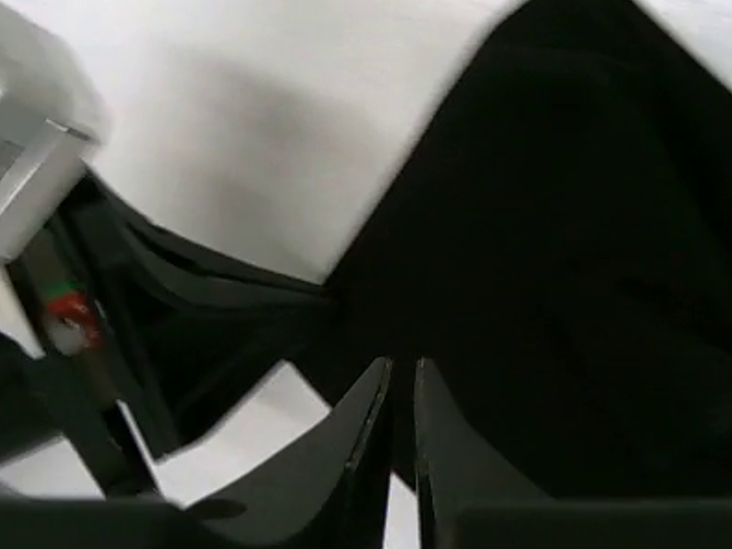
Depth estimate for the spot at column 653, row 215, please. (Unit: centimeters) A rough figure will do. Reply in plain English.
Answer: The spot at column 653, row 215 lies at roughly 23 centimeters from the camera.
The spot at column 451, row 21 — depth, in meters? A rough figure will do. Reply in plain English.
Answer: Measured from the camera, the spot at column 451, row 21 is 0.24 meters away.
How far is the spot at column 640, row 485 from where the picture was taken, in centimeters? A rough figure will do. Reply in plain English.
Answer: The range from the camera to the spot at column 640, row 485 is 26 centimeters.
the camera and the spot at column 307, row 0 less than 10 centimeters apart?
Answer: Nope.
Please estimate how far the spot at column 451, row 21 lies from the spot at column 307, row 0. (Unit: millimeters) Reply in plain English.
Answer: The distance separating the spot at column 451, row 21 and the spot at column 307, row 0 is roughly 55 millimeters.
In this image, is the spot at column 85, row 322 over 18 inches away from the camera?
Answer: Nope.
